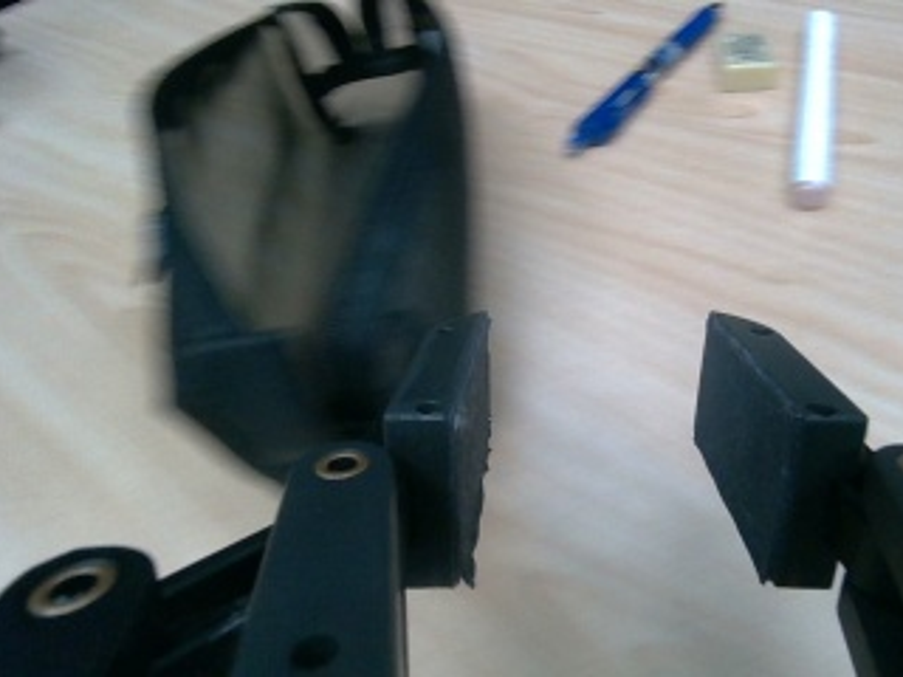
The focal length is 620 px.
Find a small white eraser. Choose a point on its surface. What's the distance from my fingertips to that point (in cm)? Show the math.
Where the fingertips would meet: pixel (583, 373), depth ~ 11.2 cm
Small white eraser: pixel (746, 60), depth ~ 28.0 cm
Ahead = object depth - fingertip depth = 28.0 - 11.2 = 16.8 cm
Right of the fingertips ~ 8.8 cm
Down from the fingertips ~ -13.4 cm
Distance = sqrt(ahead**2 + right**2 + down**2) = sqrt(16.8**2 + 8.8**2 + (-13.4)**2) = 23.2 cm
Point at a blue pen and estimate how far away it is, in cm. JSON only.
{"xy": [599, 122], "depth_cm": 26.8}
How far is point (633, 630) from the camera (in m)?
0.147
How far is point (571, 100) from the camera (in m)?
0.296
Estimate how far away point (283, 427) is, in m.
0.129
